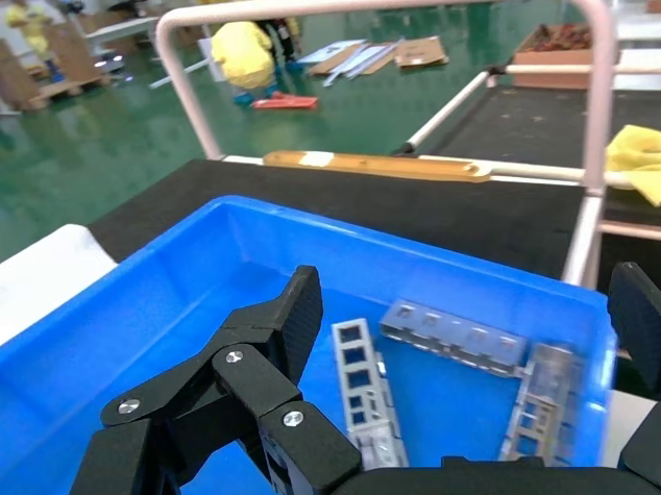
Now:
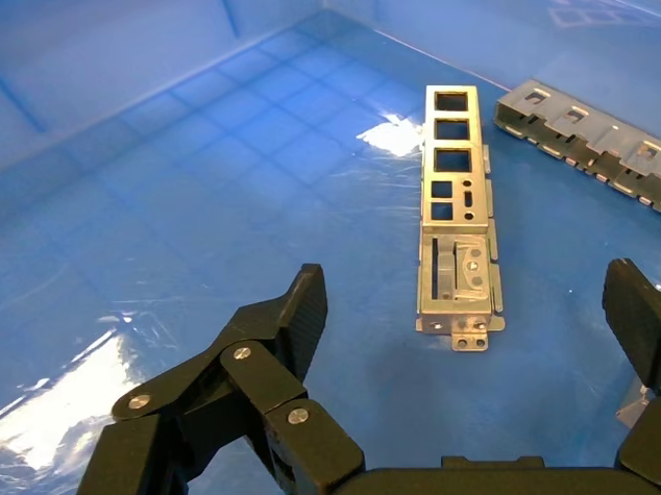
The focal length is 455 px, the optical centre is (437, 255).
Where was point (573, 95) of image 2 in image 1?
[428, 304]
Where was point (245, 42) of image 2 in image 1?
[190, 304]
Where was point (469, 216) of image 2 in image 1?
[376, 416]
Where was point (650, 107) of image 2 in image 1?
[473, 308]
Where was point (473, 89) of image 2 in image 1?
[363, 320]
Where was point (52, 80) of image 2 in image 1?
[60, 382]
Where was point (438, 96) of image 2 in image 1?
[341, 331]
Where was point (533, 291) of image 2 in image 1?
[425, 450]
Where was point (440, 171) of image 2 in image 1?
[352, 388]
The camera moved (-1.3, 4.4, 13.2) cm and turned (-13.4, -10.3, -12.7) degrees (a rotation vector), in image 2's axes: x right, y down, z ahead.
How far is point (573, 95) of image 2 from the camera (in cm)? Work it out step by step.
Match in image 1: (428, 304)
Lens distortion: small
Corrected for the turn = (428, 304) rotated by (13.4, 10.3, 12.7) degrees = (511, 204)
Disparity in y = 204 - 95 = 109 px
Pixels from centre = 204 - 255 = -51 px
Depth = (focal length × move down - pixels from centre × move ahead) / disparity = (455 × 4.4 - (-51) × 13.2) / 109 = (2002 - (-673.2)) / 109 = 2675.2 / 109 = 24.5 cm
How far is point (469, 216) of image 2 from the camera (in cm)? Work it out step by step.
Match in image 1: (376, 416)
Lens distortion: small
Corrected for the turn = (376, 416) rotated by (13.4, 10.3, 12.7) degrees = (438, 296)
Disparity in y = 296 - 216 = 80 px
Pixels from centre = 296 - 255 = 41 px
Depth = (focal length × move down - pixels from centre × move ahead) / disparity = (455 × 4.4 - 41 × 13.2) / 80 = (2002 - 541.2) / 80 = 1460.8 / 80 = 18.3 cm
